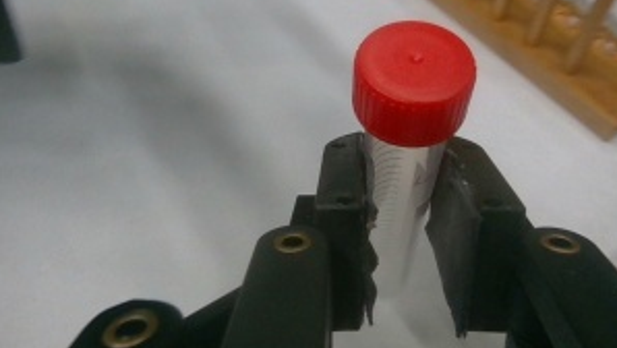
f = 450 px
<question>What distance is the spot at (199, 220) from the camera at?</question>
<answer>22.9 cm</answer>
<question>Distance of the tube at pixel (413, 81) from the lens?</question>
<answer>5.8 cm</answer>
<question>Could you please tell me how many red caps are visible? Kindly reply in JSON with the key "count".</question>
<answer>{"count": 1}</answer>
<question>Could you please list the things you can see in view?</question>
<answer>I can see a red-capped tube, black gripper jaws, part of a wooden rack, a dark object at the left edge and a pale surface.</answer>
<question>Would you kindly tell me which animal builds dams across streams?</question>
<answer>The beaver</answer>
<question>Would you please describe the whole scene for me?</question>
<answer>A black gripper is holding a clear tube with a red screw cap above a pale surface. Part of a wooden rack can be seen in the upper right corner, and a small dark object is at the left edge.</answer>
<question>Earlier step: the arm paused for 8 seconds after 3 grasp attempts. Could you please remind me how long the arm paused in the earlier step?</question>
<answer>8 seconds</answer>
